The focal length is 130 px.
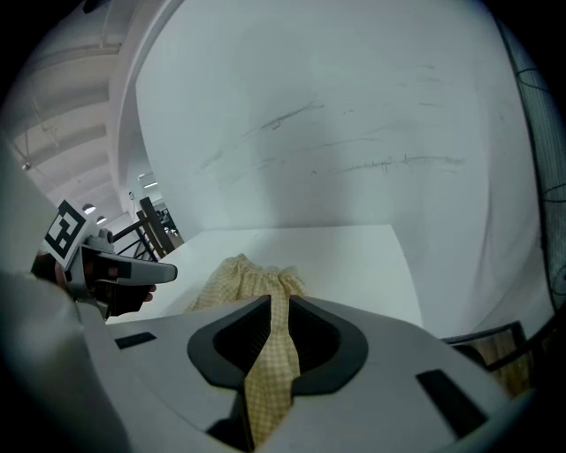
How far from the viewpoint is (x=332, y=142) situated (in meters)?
0.243

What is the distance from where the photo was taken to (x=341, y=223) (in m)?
0.323

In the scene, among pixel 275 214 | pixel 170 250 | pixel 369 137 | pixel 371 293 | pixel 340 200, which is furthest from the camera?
pixel 170 250

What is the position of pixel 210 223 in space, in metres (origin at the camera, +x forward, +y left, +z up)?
(0.590, 0.337, 0.042)

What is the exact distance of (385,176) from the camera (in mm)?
227

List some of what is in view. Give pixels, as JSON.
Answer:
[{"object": "pants", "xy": [270, 367]}, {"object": "gathered waistband", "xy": [252, 275]}]

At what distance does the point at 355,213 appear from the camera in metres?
0.296

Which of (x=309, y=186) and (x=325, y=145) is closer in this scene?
(x=325, y=145)

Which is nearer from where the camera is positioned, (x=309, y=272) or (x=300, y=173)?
(x=309, y=272)

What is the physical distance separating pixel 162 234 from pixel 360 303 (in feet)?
7.705

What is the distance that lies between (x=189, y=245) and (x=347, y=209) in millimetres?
615

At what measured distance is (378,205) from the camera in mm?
261

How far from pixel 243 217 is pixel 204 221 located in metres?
0.279

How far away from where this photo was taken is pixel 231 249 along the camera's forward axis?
38.4 cm

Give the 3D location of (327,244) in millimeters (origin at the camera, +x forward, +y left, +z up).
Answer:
(278, -101, -27)

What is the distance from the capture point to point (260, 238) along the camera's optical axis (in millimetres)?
392

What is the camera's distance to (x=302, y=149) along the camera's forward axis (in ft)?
0.910

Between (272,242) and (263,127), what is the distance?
29.9cm
